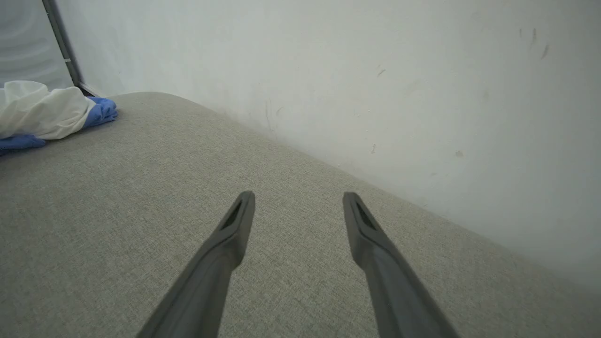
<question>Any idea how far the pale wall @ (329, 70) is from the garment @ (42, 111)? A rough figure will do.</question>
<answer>41 centimetres</answer>
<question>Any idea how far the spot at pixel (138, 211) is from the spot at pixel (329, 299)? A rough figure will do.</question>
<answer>18 centimetres</answer>
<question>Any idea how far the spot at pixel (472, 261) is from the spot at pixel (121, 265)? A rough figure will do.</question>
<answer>31 centimetres</answer>
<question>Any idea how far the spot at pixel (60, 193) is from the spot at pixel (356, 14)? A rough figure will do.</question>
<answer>42 centimetres</answer>
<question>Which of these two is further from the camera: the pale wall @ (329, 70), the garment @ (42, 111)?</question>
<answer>The pale wall</answer>
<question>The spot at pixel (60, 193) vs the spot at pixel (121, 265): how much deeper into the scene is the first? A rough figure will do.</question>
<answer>5 centimetres</answer>
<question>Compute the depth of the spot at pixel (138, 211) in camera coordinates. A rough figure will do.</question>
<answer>21 centimetres</answer>
